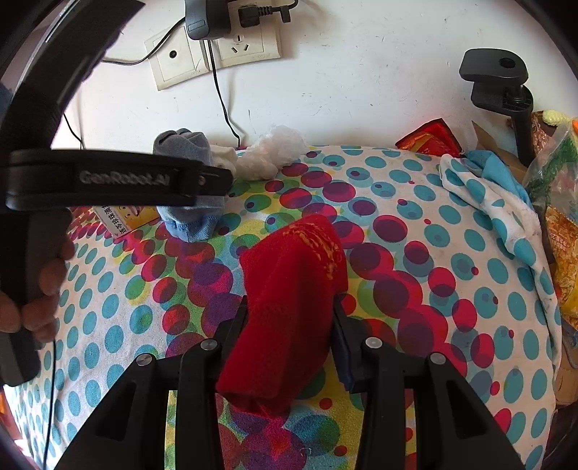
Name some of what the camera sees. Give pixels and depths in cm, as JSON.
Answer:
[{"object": "folded red sock", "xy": [289, 289], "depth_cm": 7.4}]

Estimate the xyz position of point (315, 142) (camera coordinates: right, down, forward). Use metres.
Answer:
(0.034, -0.129, 0.257)

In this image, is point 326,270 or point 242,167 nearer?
point 326,270

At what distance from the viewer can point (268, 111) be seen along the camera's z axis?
0.234 m

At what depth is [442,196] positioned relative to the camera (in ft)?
0.575

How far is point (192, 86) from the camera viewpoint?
208 mm

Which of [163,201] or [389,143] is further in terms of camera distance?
[389,143]

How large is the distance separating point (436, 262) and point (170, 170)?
0.551 feet

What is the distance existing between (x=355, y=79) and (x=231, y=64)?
5.45 inches

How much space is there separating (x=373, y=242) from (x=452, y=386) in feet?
0.381

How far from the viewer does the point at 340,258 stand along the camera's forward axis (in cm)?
10.9

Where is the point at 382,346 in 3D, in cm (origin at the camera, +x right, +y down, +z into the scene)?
(3.6, 3.8, 7.3)

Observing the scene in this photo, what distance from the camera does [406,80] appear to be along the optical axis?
6.70 inches

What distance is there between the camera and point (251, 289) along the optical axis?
0.101 meters

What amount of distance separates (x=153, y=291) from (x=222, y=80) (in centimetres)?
24.1

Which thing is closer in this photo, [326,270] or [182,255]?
[326,270]

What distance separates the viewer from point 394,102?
0.640ft

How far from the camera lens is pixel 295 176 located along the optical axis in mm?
216
